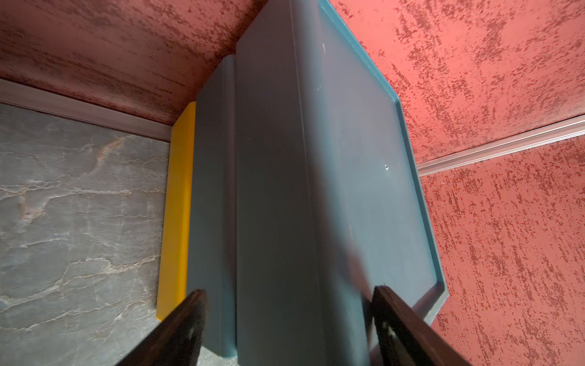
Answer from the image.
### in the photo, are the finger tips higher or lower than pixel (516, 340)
The finger tips are higher in the photo.

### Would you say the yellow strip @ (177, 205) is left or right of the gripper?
Confirmed: left.

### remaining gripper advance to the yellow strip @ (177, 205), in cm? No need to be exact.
Something like 11 cm.

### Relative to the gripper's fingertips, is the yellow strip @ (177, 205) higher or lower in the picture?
The yellow strip @ (177, 205) is higher in the picture.

